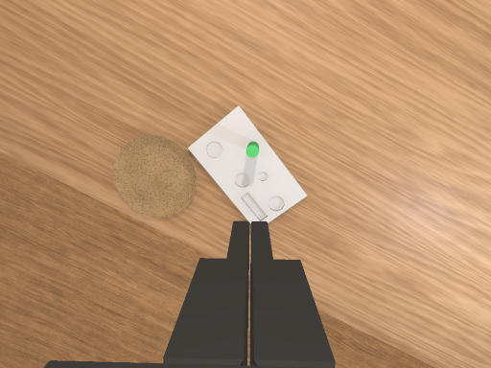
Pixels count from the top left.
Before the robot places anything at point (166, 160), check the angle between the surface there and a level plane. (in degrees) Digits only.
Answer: 0
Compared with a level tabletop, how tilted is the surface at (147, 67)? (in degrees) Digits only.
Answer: 0
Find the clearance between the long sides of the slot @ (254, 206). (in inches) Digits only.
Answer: 0.8
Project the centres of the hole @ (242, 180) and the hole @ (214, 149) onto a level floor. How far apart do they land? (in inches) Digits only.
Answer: 3.1
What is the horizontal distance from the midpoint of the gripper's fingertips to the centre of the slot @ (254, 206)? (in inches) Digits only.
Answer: 4.1
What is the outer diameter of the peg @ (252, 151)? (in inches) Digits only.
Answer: 0.8
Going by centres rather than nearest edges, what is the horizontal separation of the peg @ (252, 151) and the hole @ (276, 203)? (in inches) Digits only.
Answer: 4.8
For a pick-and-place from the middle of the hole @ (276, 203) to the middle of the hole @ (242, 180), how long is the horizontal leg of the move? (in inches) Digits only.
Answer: 3.3
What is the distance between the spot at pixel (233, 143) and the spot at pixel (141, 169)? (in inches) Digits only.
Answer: 7.9
